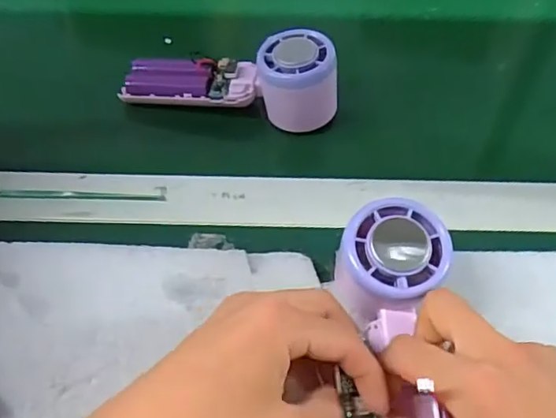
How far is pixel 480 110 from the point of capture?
87.4cm

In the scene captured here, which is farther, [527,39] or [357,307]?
[527,39]

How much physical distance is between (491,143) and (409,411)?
0.71m

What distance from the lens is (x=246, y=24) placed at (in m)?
0.80

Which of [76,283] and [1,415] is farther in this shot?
[76,283]

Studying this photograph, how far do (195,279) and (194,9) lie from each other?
1.803 ft

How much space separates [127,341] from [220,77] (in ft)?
0.68

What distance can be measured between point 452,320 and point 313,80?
0.659 ft

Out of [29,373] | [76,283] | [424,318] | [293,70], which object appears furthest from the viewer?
[293,70]

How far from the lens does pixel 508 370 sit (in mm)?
231

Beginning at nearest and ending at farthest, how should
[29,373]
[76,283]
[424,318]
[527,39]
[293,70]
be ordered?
[424,318], [29,373], [76,283], [293,70], [527,39]

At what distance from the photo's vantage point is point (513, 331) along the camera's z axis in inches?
12.54

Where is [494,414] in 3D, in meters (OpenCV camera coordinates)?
(0.088, 0.083, 0.224)

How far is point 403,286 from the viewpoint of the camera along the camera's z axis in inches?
10.91

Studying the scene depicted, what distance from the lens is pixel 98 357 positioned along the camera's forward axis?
0.31 metres

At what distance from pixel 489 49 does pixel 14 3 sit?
25.42 inches

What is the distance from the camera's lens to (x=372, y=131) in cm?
93.1

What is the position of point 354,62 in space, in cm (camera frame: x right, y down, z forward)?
(12.3, -23.4, 88.6)

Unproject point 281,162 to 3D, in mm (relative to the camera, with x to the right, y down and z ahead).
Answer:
(6, -80, 956)

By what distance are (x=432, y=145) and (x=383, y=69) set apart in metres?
0.15

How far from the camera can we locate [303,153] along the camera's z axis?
0.95 m

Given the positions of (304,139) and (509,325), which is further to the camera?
(304,139)

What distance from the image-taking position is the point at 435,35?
84.5 centimetres
